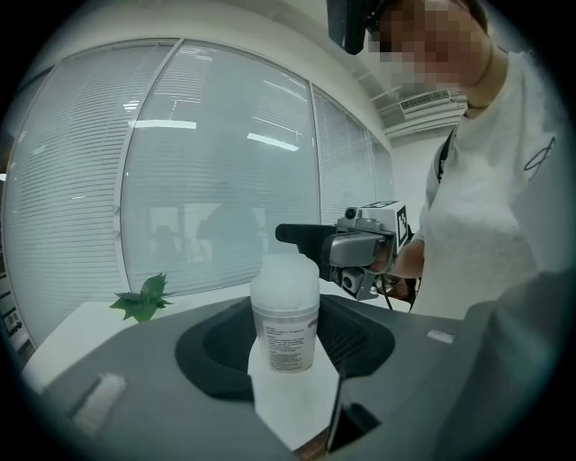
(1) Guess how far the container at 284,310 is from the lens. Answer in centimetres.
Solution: 7.0 centimetres
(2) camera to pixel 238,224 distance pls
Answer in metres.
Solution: 0.614 metres
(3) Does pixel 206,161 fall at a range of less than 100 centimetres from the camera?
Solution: yes
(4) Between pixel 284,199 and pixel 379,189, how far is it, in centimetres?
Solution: 158.1 centimetres
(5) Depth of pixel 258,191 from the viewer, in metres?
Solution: 0.666 metres
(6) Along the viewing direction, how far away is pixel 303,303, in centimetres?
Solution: 7.3 centimetres
